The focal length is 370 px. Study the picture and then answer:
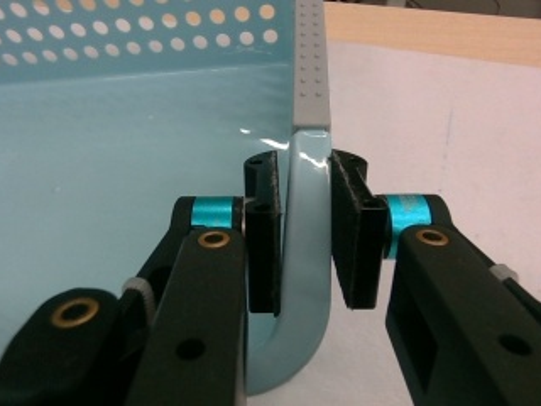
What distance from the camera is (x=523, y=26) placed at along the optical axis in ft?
0.88

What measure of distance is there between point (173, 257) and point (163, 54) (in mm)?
206

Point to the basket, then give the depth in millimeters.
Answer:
[85,127], 232 millimeters

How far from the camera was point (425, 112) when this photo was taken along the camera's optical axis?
8.23 inches

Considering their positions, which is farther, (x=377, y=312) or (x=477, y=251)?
(x=377, y=312)

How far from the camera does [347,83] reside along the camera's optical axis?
229 millimetres

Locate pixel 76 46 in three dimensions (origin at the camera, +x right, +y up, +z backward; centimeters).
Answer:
(-13.0, 10.5, -24.5)

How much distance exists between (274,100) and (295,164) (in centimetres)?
12.7

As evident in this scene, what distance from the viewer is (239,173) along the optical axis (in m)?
0.20

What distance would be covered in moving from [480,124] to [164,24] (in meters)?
0.20

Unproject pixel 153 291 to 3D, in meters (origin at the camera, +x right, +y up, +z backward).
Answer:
(-0.023, -0.017, -0.071)

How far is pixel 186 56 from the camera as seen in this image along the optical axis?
9.58 inches

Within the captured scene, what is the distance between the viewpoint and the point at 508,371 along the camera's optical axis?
0.05m

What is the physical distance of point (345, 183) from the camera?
9.3cm

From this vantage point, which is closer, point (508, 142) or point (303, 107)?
point (303, 107)

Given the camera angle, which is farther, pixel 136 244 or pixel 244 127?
pixel 244 127

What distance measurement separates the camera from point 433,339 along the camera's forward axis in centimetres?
6.5

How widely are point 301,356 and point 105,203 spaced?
5.66 inches
